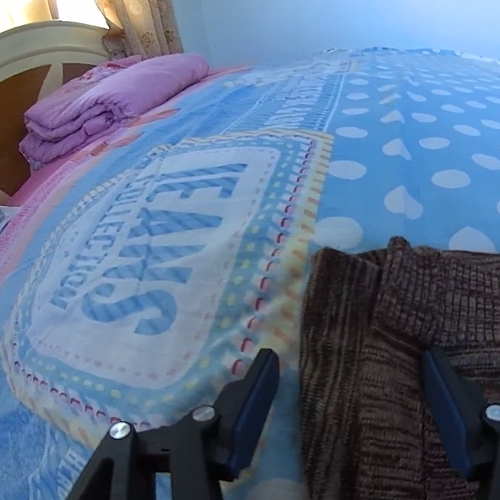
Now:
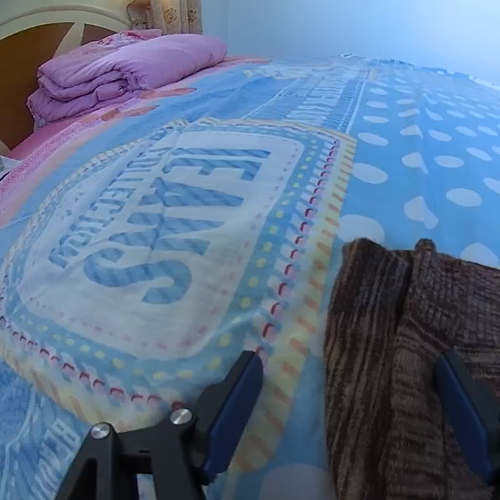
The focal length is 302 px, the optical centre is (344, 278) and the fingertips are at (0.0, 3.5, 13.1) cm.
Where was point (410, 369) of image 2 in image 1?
[378, 381]
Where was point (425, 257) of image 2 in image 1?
[395, 258]
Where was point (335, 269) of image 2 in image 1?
[306, 279]
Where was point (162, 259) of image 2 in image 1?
[149, 290]
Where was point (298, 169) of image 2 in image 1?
[274, 178]
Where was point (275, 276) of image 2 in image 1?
[251, 291]
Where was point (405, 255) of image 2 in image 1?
[374, 258]
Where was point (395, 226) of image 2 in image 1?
[373, 222]
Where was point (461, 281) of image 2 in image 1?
[439, 277]
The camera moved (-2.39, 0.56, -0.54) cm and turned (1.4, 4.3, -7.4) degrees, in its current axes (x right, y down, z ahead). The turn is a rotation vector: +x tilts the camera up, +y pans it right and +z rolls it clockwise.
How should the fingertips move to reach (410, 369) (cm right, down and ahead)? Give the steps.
In image 1: (378, 381)
Lens distortion: small
Corrected for the turn = (378, 381) rotated by (-1.4, -4.3, 7.4) degrees = (341, 391)
Parallax in x = 341 − 410 = -69 px
Pixels from centre = 341 − 344 = -3 px
Depth = (focal length × move right − pixels from centre × move ahead) / parallax = (302 × (-2.39) − (-3) × (-0.54)) / (-69) = (-721.78 − 1.62) / (-69) = -723.4 / (-69) = 10.5 cm
Right of the camera ≈ 2.4 cm
Down from the camera ≈ 3.3 cm
From the fingertips = (right, down, depth) − fingertips = (2.4, 3.3, 10.5) − (0.0, 3.5, 13.1) = (2.4, -0.2, -2.6) cm
Between the fingers? maybe
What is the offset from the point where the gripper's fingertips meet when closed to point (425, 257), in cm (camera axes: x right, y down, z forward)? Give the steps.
In image 1: (395, 258)
Lens distortion: small
Corrected for the turn = (395, 258) rotated by (-1.4, -4.3, 7.4) degrees = (374, 271)
Parallax in x = 374 − 425 = -51 px
Pixels from centre = 374 − 344 = 30 px
Depth = (focal length × move right − pixels from centre × move ahead) / parallax = (302 × (-2.39) − 30 × (-0.54)) / (-51) = (-721.78 − (-16.2)) / (-51) = -705.58 / (-51) = 13.8 cm
Right of the camera = (x − centre x) × depth / focal length = (425 − 344) × 13.8 / 302 = 3.7 cm
Down from the camera = (y − centre y) × depth / focal length = (257 − 278) × 13.8 / 302 = -1.0 cm
From the fingertips = (right, down, depth) − fingertips = (3.7, -1.0, 13.8) − (0.0, 3.5, 13.1) = (3.7, -4.5, 0.7) cm
Between the fingers? no
